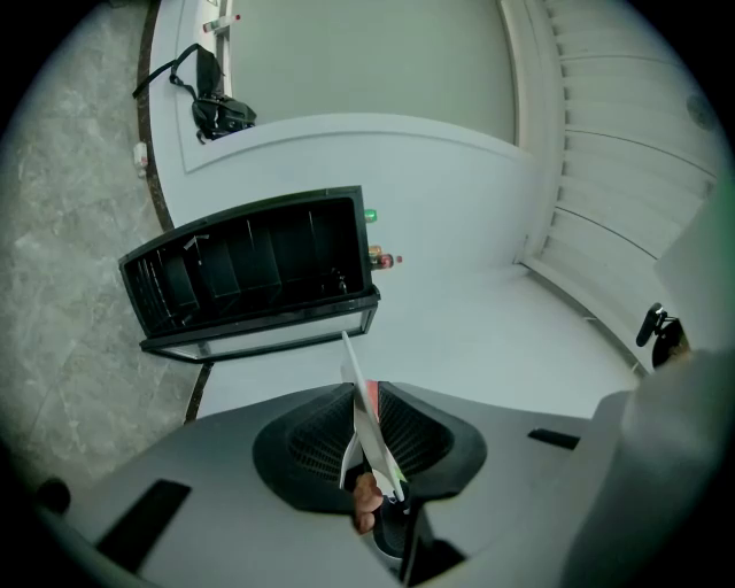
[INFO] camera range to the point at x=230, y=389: 72.1 centimetres
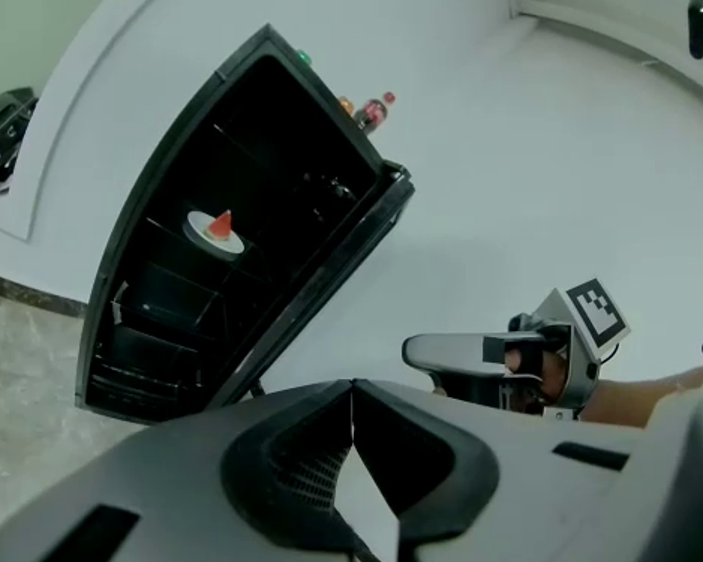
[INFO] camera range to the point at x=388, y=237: 88.6 centimetres
